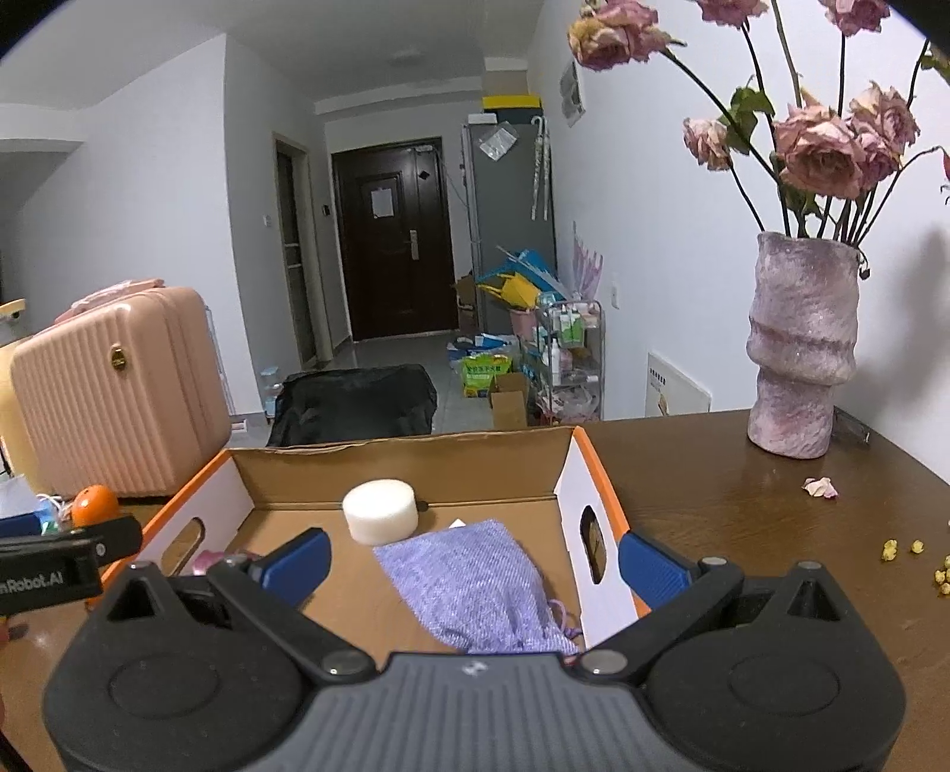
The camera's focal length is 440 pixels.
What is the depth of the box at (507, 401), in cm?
209.0
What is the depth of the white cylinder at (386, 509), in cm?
36.1
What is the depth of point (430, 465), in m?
0.380
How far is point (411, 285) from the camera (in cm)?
452.6
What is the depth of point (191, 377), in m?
0.429
